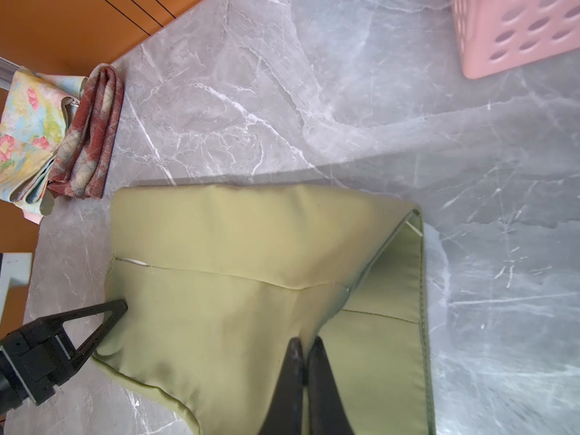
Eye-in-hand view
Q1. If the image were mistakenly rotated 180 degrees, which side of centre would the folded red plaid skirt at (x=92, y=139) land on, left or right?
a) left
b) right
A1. b)

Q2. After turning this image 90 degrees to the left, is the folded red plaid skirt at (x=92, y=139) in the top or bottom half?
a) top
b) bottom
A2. b)

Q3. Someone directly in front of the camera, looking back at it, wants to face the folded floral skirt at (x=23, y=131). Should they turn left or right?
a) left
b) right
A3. b)

